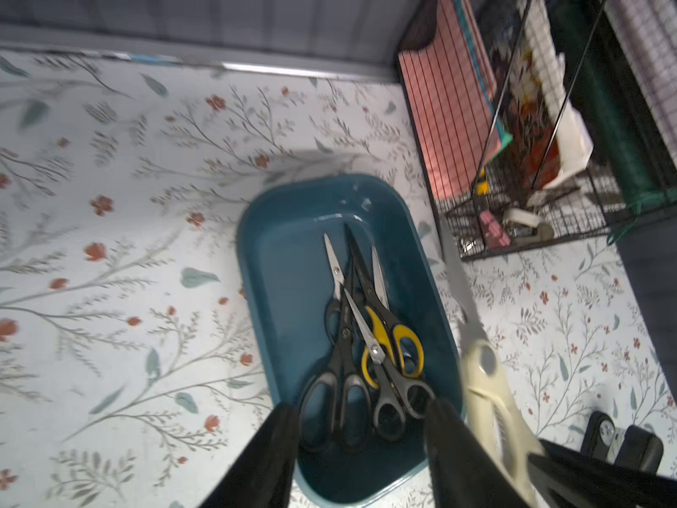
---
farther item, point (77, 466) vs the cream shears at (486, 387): point (77, 466)
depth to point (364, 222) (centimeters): 32.6
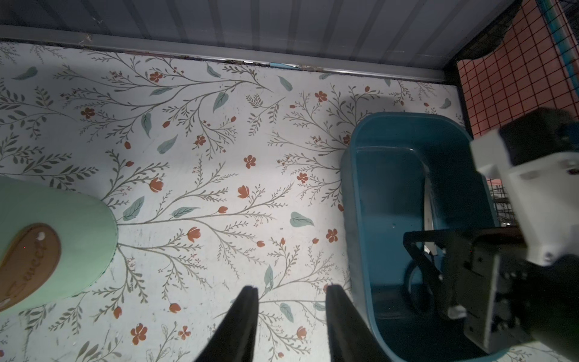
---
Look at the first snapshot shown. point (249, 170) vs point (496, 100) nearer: point (496, 100)
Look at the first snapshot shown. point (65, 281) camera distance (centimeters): 24.6
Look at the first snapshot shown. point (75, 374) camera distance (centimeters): 23.5
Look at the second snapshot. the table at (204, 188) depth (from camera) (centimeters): 25.5
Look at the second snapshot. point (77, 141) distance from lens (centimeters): 25.0
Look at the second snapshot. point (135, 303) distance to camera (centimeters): 21.8
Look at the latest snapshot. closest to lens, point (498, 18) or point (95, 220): point (95, 220)
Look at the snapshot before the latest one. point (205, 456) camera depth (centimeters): 24.4
